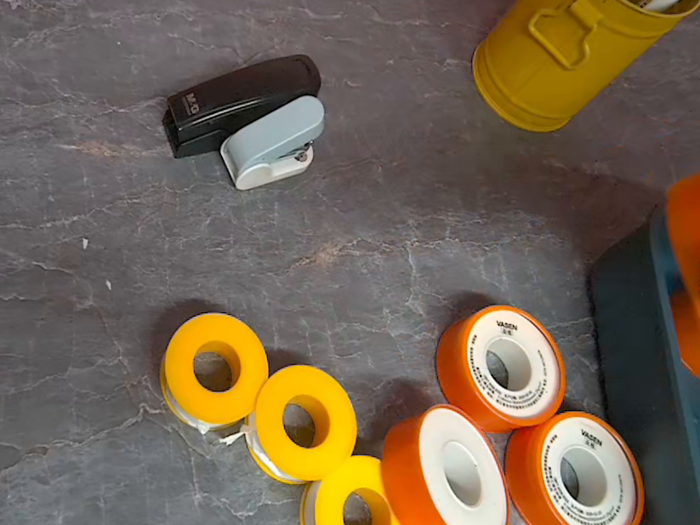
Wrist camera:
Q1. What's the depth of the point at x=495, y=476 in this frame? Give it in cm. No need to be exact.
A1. 35 centimetres

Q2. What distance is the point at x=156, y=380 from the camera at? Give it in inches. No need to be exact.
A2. 12 inches

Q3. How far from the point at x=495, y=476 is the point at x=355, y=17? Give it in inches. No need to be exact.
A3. 13 inches

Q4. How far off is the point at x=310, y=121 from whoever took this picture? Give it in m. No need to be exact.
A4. 0.36 metres

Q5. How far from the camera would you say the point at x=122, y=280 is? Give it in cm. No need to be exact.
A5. 32 centimetres

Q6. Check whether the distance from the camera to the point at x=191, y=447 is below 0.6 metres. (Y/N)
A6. Y

